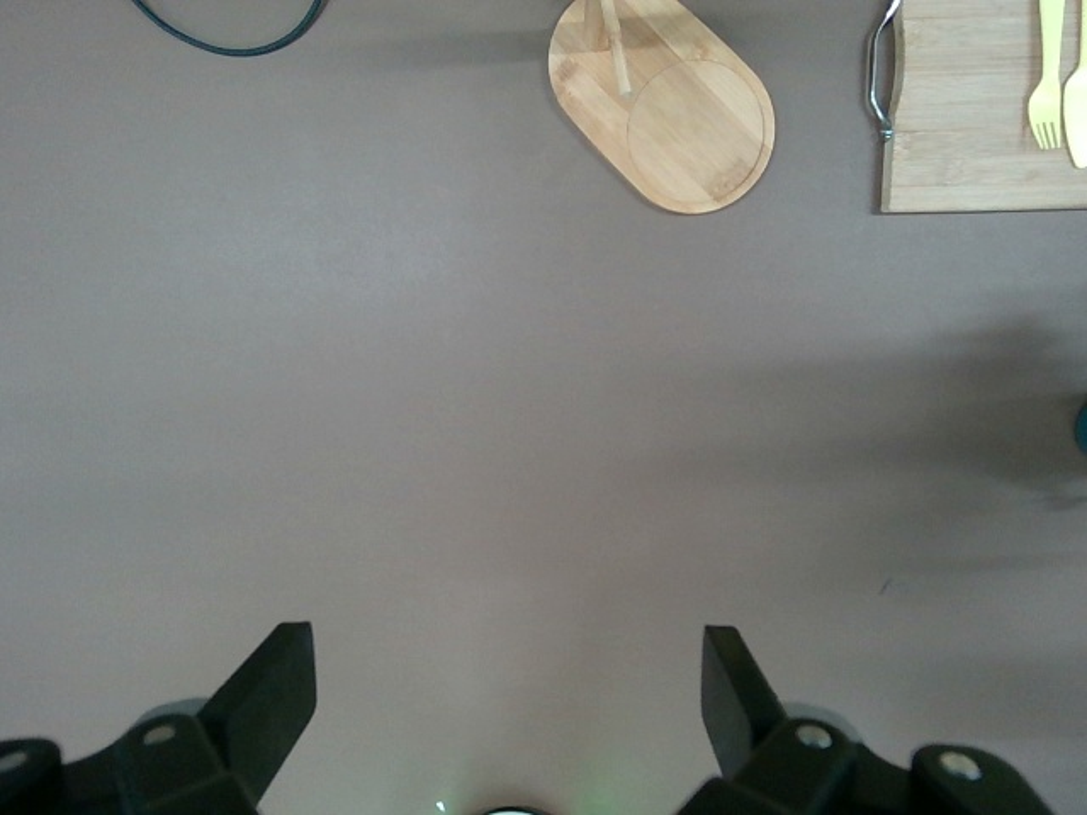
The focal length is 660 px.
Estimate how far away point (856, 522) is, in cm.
63.8
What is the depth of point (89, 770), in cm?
10.5
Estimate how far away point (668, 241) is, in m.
0.599
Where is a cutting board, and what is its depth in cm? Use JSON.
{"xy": [688, 136], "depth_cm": 57.5}
